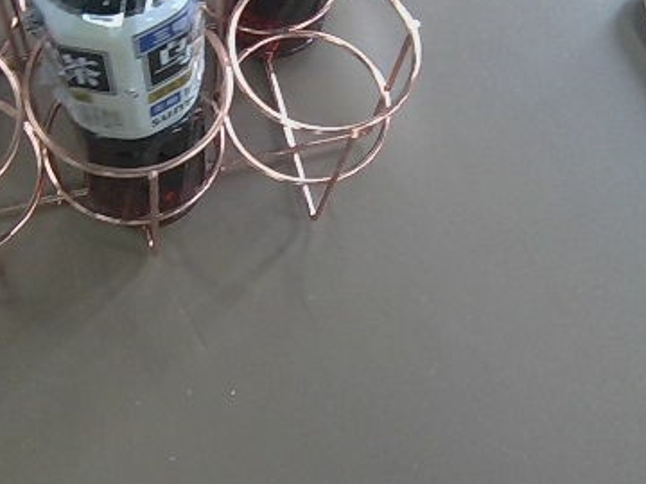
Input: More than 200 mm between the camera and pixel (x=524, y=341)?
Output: Yes.
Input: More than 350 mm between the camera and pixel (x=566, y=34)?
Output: Yes.
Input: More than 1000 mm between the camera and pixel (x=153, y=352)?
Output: No.
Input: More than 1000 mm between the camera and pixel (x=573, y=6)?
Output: No.
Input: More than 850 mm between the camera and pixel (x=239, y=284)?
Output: No.
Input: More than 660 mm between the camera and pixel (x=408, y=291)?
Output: No.
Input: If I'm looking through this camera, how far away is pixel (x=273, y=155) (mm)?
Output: 469 mm.
